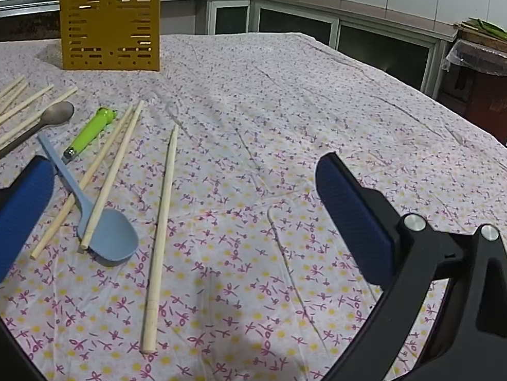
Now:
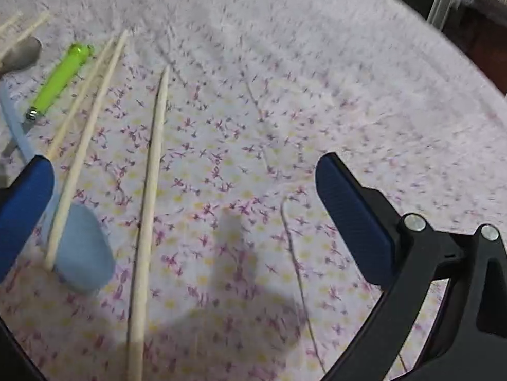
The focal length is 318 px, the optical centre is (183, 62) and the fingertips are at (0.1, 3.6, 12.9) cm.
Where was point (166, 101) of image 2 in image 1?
[176, 147]
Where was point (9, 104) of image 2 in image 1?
[49, 146]
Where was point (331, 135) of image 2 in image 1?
[308, 165]
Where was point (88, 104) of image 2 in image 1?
[115, 149]
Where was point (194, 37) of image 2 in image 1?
[198, 106]
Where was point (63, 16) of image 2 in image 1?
[89, 90]
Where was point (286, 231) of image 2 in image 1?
[272, 227]
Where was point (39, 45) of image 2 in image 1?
[73, 107]
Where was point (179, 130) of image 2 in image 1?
[186, 165]
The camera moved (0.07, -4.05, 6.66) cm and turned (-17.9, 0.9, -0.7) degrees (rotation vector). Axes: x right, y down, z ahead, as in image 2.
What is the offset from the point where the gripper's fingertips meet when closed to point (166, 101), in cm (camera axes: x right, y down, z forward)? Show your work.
Match in image 1: (176, 147)
Lens distortion: small
Without the rotation = (176, 147) rotated by (17.9, -0.9, 0.7) degrees = (171, 46)
Parallax in y = 46 − 101 = -55 px
Pixels from centre = 46 − 62 = -16 px
Depth = (focal length × move down − pixels from centre × move ahead) / parallax = (318 × (-4.05) − (-16) × 6.66) / (-55) = (-1287.9 − (-106.56)) / (-55) = -1181.34 / (-55) = 21.5 cm
Right of the camera = (x − centre x) × depth / focal length = (166 − 183) × 21.5 / 318 = -1.1 cm
Down from the camera = (y − centre y) × depth / focal length = (101 − 62) × 21.5 / 318 = 2.6 cm
Offset = (right, down, depth) − fingertips = (-1.1, 2.6, 21.5) − (0.1, 3.6, 12.9) = (-1.2, -1.0, 8.6) cm
Between the fingers? no
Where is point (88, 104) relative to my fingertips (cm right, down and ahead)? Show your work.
Match in image 1: (115, 149)
Lens distortion: small
Without the rotation = (115, 149) rotated by (17.9, -0.9, 0.7) degrees = (112, 47)
Parallax in y = 47 − 104 = -57 px
Pixels from centre = 47 − 62 = -15 px
Depth = (focal length × move down − pixels from centre × move ahead) / parallax = (318 × (-4.05) − (-15) × 6.66) / (-57) = (-1287.9 − (-99.9)) / (-57) = -1188 / (-57) = 20.8 cm
Right of the camera ≈ -6.5 cm
Down from the camera ≈ 2.9 cm
Offset = (right, down, depth) − fingertips = (-6.5, 2.9, 20.8) − (0.1, 3.6, 12.9) = (-6.6, -0.7, 7.9) cm
Between the fingers? no
